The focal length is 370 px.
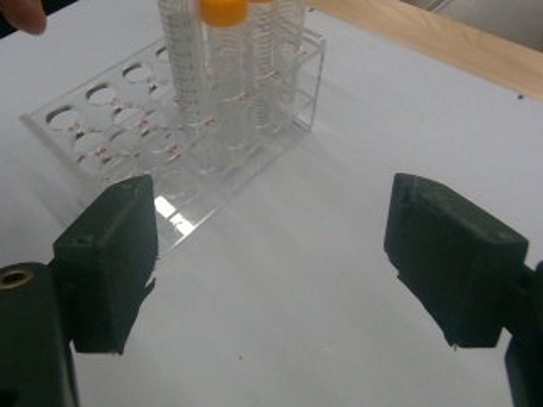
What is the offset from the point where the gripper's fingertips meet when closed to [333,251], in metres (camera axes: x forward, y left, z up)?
(0.108, -0.035, -0.022)

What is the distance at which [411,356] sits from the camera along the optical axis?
0.189m

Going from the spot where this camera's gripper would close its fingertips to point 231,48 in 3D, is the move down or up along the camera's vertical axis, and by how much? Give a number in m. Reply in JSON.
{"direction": "up", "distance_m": 0.080}

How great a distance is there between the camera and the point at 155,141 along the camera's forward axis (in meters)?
0.175

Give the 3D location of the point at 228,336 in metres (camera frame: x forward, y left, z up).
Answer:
(0.192, 0.023, -0.070)

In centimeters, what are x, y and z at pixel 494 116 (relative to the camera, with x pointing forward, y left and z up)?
(28.5, -16.5, 6.5)

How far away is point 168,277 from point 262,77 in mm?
124

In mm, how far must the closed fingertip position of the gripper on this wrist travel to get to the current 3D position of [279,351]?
103

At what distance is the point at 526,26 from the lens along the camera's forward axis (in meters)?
1.593

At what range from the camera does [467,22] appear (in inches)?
63.18

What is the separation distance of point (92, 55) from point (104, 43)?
19 millimetres

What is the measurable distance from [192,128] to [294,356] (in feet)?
0.413

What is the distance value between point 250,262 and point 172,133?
0.086 metres

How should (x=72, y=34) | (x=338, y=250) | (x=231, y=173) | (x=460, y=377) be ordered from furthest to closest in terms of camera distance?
(x=72, y=34), (x=231, y=173), (x=338, y=250), (x=460, y=377)

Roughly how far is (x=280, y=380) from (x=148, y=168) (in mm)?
121

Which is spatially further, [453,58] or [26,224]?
[453,58]

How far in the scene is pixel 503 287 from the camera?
0.071 metres

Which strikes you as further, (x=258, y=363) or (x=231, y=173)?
(x=231, y=173)

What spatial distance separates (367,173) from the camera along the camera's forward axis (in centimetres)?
25.2

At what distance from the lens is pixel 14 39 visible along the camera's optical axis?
33.4 cm

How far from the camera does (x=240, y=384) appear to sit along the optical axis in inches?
7.07

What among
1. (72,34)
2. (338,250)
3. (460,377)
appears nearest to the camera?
(460,377)

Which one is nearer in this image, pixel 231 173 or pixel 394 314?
pixel 394 314

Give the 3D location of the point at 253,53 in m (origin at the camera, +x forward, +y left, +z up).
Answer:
(0.188, 0.009, 0.077)

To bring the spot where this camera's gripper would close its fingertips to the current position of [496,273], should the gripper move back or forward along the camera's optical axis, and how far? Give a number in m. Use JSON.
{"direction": "back", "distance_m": 0.043}

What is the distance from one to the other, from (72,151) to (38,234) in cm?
8.5

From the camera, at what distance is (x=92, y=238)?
0.226 feet
